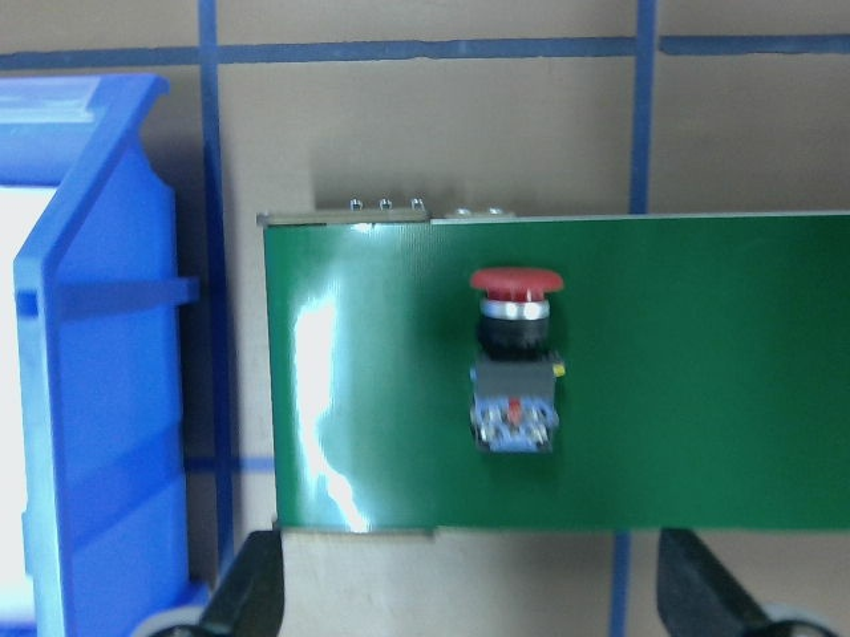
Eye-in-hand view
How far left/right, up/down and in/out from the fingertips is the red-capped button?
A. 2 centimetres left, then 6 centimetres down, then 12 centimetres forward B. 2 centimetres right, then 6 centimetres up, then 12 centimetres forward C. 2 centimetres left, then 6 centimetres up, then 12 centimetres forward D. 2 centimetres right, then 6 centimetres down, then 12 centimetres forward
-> B.
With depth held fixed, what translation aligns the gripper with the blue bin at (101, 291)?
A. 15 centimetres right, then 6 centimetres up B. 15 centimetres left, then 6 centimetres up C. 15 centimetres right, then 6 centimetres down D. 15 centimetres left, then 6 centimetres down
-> B.
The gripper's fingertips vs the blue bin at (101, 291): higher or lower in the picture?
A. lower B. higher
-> A.
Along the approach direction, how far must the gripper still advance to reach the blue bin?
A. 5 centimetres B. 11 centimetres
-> B.
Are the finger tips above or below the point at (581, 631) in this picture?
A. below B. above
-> B.
